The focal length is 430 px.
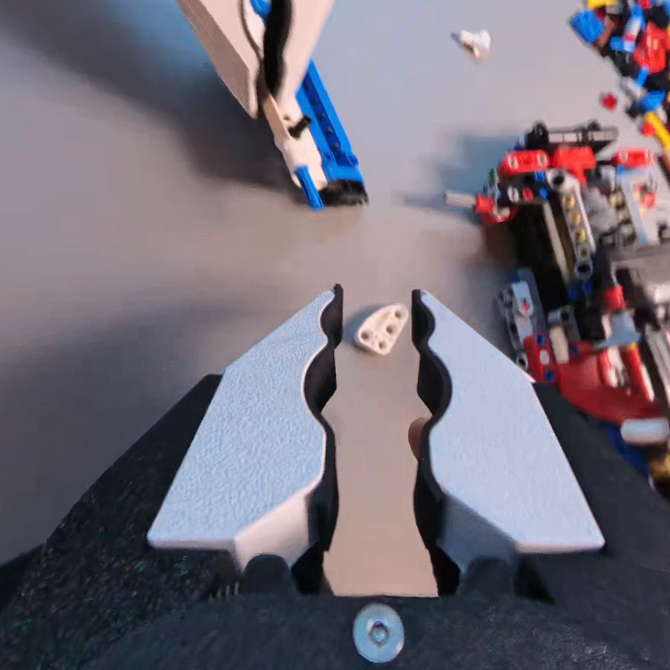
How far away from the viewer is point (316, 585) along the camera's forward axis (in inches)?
6.21

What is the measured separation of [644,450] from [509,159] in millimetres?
130

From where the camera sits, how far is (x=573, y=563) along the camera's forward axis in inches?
2.25

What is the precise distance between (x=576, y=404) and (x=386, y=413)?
3.06 inches

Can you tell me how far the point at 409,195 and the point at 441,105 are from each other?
2.21 inches

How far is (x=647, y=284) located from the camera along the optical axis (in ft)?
0.506

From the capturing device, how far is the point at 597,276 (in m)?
0.156

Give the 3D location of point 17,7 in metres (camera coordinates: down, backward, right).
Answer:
(-0.131, -0.185, -0.124)

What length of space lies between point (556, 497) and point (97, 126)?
0.206m

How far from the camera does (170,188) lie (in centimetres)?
18.3

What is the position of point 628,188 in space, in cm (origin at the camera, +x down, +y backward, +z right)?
(-6.7, -18.0, 13.4)

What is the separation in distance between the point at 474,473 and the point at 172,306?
0.456ft

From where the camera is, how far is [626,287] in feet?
0.511

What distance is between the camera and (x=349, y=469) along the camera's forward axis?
0.174 metres

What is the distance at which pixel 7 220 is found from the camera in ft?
0.560

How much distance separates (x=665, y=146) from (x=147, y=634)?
0.320 m

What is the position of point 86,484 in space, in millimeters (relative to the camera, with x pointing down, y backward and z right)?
(52, -159, -84)

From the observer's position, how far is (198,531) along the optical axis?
2.64 inches
